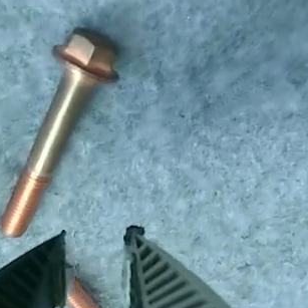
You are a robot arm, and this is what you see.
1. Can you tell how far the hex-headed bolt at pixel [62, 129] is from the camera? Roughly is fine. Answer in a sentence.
That's 0.14 metres.
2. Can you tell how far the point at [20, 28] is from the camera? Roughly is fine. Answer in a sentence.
That's 0.13 metres.
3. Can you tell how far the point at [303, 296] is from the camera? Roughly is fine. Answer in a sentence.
That's 0.23 metres.
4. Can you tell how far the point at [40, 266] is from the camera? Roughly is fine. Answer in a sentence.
That's 0.11 metres.
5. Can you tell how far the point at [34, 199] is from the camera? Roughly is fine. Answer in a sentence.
That's 0.15 metres.
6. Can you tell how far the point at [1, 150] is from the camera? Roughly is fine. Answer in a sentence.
That's 0.14 metres.
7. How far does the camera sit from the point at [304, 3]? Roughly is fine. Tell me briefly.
Somewhere near 0.15 metres.
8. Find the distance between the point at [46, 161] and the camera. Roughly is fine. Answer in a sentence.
The point at [46, 161] sits about 0.14 metres away.
